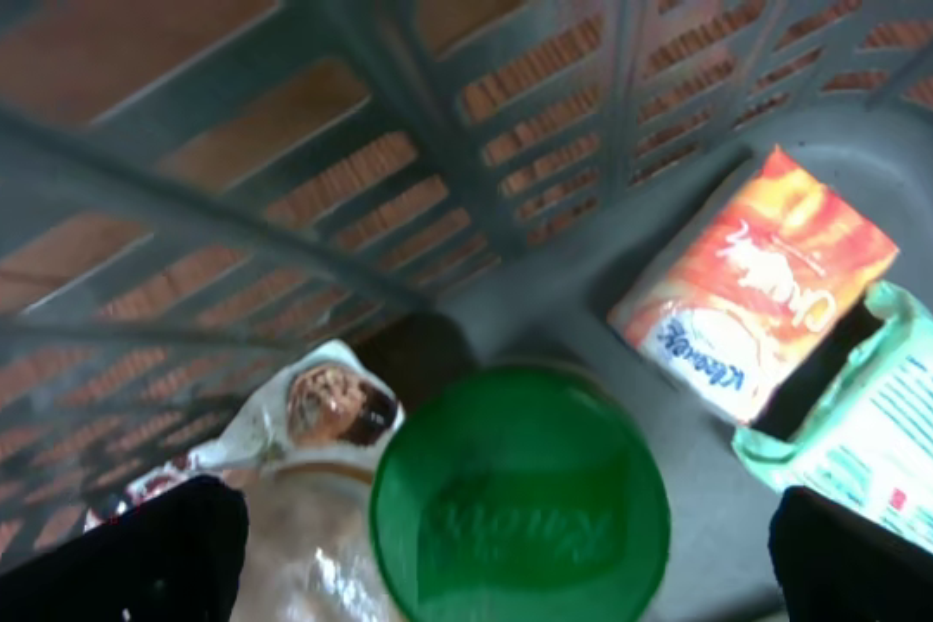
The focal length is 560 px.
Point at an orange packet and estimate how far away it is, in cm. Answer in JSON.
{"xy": [759, 284], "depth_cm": 16.8}
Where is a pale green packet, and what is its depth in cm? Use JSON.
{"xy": [914, 431], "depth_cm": 16.1}
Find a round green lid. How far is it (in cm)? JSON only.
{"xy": [520, 501], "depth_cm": 12.0}
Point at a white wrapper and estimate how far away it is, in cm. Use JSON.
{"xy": [320, 415], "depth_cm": 18.9}
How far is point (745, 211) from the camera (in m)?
0.169
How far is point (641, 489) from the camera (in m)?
0.117
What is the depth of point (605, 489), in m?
0.118
